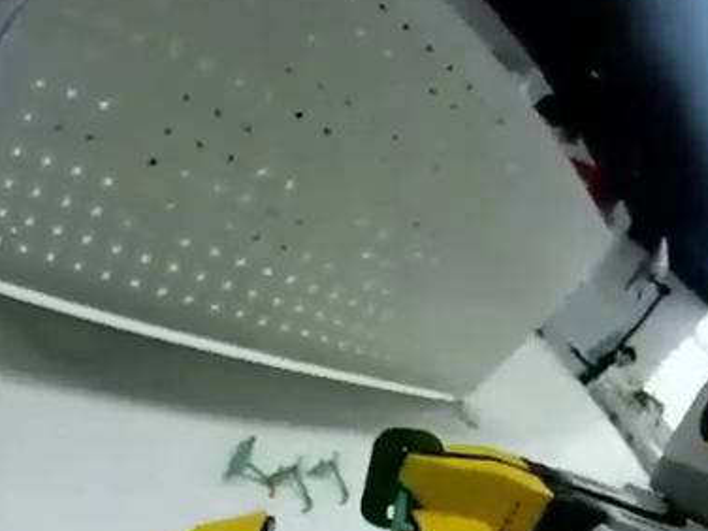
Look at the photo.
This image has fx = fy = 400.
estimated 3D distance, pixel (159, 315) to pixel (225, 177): 14.0 centimetres.
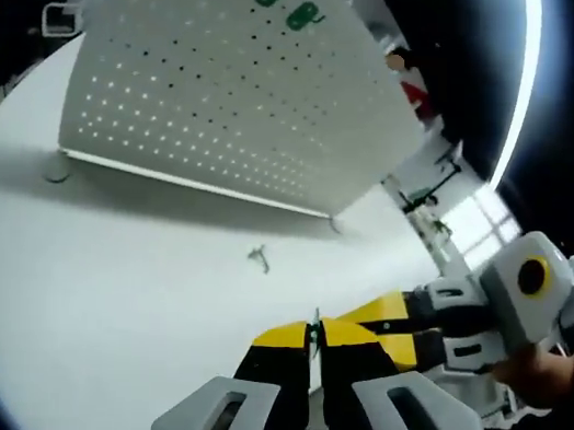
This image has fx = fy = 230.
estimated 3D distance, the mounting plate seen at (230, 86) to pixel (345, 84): 17.9 centimetres.
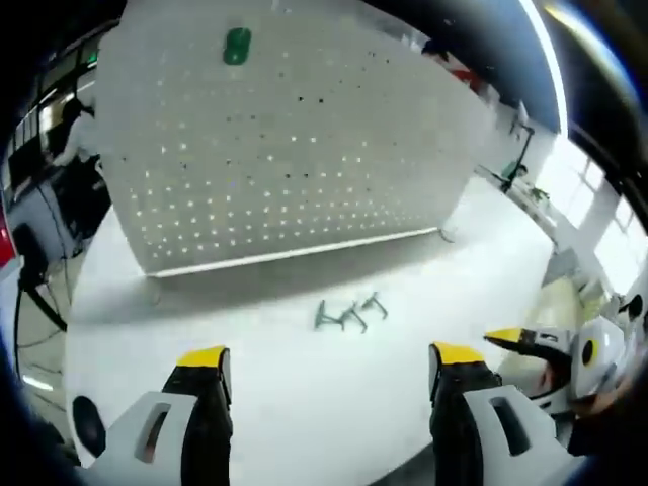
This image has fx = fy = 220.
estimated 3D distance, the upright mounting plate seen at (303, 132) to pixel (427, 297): 34.5 centimetres.
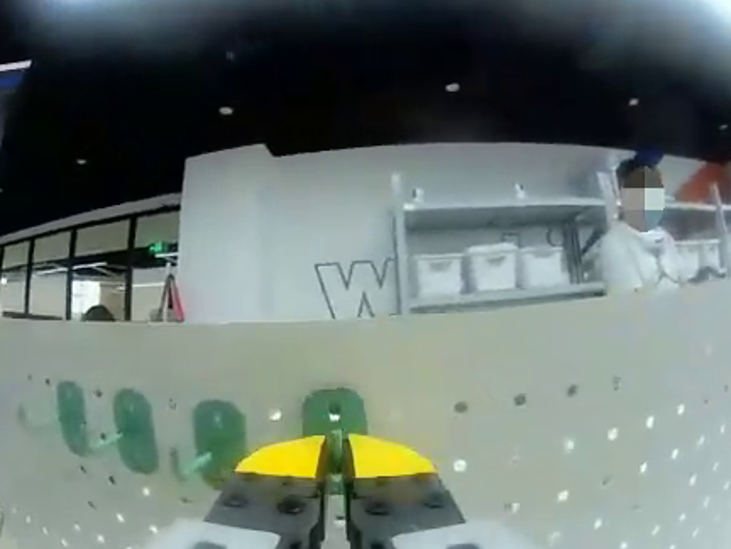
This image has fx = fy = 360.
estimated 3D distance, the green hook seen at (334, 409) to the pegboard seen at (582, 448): 11.5 centimetres.
